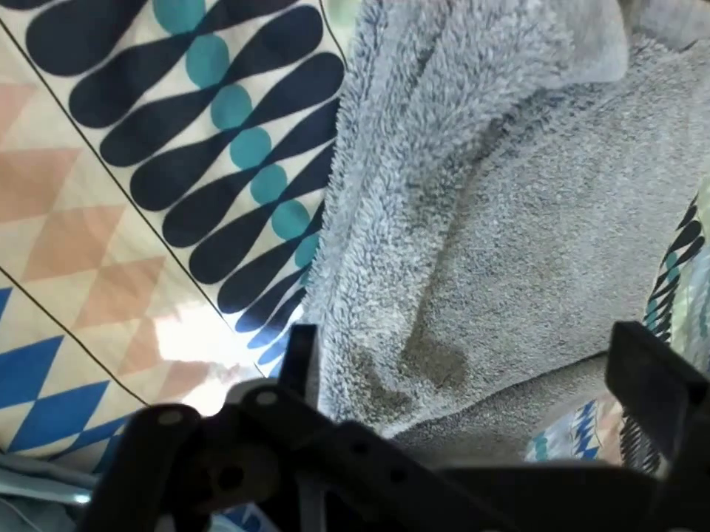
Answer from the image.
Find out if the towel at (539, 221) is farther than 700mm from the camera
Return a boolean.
False

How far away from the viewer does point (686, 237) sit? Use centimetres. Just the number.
51.2

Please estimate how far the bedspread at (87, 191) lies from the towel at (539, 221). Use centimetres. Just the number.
22.3

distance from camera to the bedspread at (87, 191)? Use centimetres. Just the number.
18.4

